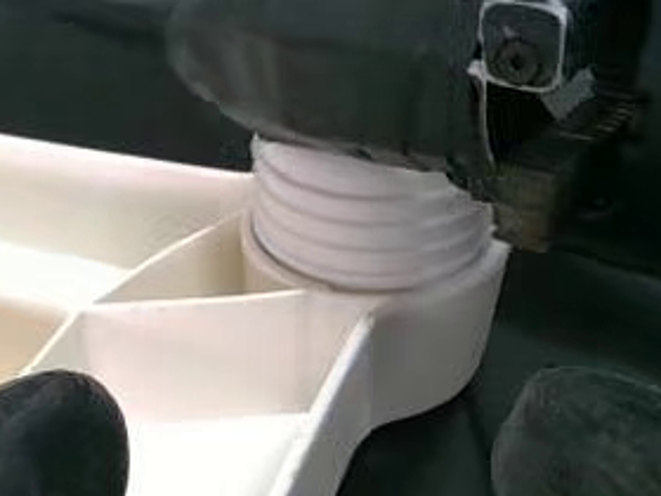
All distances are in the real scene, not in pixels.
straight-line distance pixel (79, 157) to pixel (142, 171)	15 mm
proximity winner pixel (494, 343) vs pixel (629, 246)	pixel (629, 246)
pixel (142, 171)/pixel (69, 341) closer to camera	pixel (69, 341)
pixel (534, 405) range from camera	98 mm
